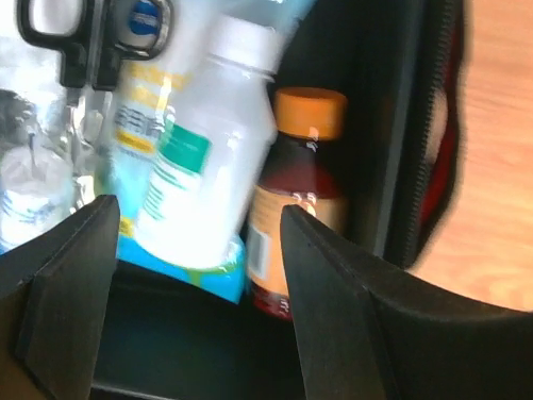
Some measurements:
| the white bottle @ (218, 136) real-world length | 4 inches |
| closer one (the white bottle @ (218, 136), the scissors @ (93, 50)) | the white bottle |
